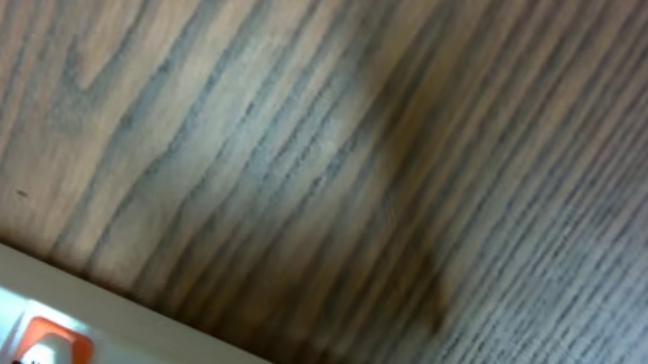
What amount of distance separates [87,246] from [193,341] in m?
0.04

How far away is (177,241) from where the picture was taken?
0.389 feet

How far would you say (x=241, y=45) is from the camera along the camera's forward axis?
0.11 metres

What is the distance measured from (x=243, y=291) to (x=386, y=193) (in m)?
0.04

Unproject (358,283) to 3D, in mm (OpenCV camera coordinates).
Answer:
(8, 24, 117)

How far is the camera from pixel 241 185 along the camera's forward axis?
11.6cm

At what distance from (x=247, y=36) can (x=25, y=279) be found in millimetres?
75

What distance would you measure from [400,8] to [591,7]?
0.04m

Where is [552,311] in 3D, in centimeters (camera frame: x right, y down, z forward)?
(5.1, 2.9, 11.6)

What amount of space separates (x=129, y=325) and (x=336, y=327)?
0.158 feet

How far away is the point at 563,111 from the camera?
11.0cm

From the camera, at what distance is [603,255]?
11.4 cm

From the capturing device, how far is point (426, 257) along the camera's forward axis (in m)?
0.12

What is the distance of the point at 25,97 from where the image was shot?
0.12 meters

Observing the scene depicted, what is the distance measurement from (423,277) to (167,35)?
79 millimetres

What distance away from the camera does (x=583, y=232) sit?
113 mm

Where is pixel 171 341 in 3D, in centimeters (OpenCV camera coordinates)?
(-3.5, 3.6, 11.1)

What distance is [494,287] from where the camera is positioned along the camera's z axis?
0.380 feet
